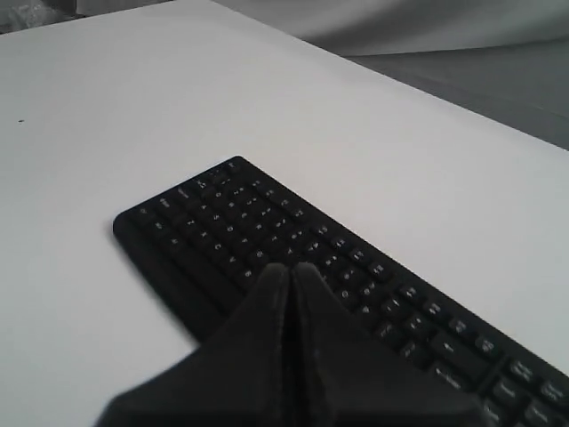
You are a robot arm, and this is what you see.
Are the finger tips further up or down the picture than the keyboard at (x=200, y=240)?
Down.

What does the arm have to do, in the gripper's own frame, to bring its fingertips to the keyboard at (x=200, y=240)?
0.066 m left; 0.082 m down; 0.217 m forward.

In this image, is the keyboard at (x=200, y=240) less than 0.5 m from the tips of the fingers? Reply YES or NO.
YES.

